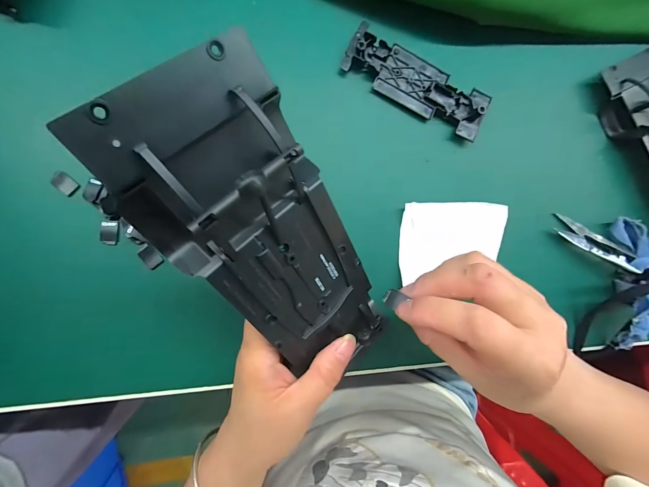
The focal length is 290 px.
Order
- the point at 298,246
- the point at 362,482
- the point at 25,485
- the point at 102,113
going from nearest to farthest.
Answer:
the point at 102,113 → the point at 298,246 → the point at 362,482 → the point at 25,485

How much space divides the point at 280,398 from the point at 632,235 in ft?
1.037

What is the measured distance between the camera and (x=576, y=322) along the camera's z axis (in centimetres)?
24.7

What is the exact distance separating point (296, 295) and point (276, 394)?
57 millimetres

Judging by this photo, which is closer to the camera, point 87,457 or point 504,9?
point 504,9

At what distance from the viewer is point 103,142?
0.090m

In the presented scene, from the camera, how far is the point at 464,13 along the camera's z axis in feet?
0.744

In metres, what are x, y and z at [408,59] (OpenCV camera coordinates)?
(0.067, -0.146, 0.231)

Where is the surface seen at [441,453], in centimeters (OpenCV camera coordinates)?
(9.6, 17.2, 23.9)

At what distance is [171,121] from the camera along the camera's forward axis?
9.6 centimetres

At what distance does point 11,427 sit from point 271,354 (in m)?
0.421

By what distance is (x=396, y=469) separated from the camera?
8.50 inches

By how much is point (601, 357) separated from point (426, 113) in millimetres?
908

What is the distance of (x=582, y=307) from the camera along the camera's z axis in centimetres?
24.6

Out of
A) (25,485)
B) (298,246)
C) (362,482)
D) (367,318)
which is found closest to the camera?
(298,246)

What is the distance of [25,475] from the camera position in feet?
1.053

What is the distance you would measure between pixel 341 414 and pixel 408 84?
0.323m

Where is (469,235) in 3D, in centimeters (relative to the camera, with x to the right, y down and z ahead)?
(11.6, -0.6, 23.2)

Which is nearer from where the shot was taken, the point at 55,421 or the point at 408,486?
the point at 408,486

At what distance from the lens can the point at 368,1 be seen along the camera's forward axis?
9.06 inches

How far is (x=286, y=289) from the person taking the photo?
14.4 cm

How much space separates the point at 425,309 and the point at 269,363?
0.283ft

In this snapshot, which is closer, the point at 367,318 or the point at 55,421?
the point at 367,318
